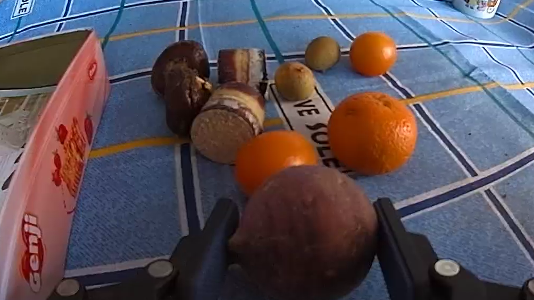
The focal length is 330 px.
closer to viewer the big orange vs the dark purple round fruit: the dark purple round fruit
the big orange - width: 47 millimetres
